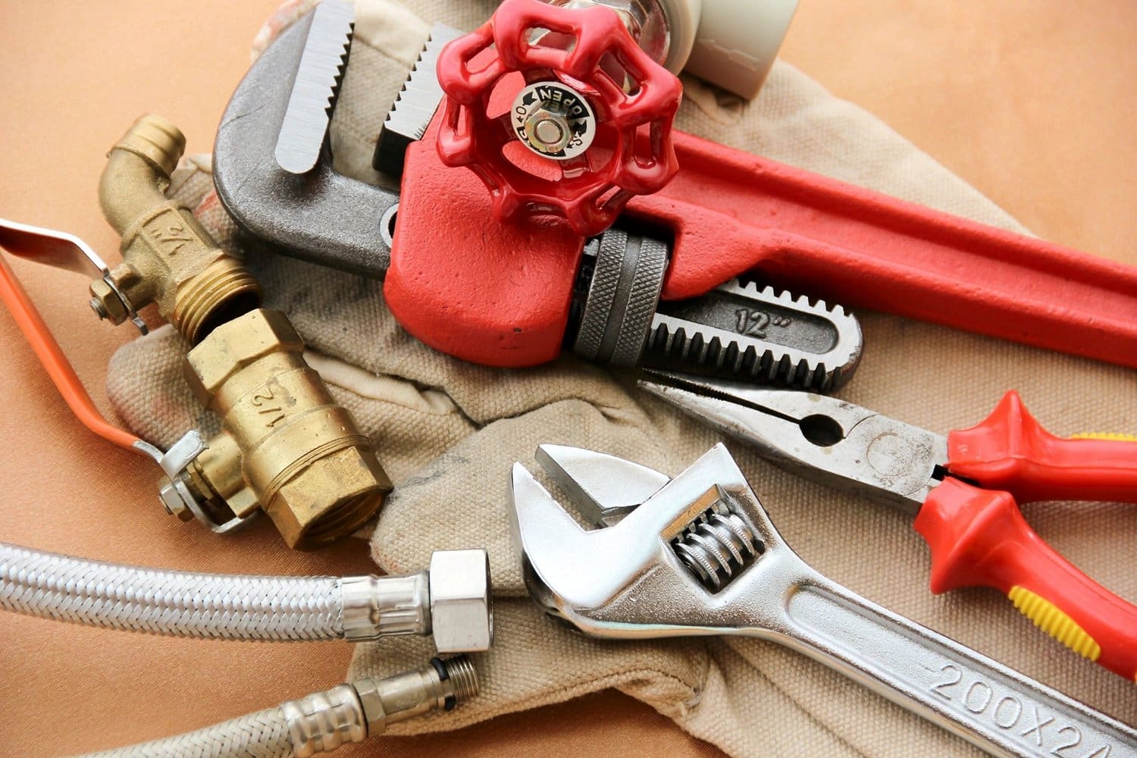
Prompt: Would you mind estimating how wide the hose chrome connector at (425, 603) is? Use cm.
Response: 2.1 centimeters

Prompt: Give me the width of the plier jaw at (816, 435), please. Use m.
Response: 0.020 meters

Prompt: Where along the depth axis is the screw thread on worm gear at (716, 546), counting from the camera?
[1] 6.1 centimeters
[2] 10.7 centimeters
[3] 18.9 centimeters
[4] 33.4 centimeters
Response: 4

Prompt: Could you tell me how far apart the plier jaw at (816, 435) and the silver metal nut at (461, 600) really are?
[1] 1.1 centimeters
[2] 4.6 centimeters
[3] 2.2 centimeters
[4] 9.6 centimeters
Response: 4

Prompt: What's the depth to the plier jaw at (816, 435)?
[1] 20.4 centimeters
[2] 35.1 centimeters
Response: 2

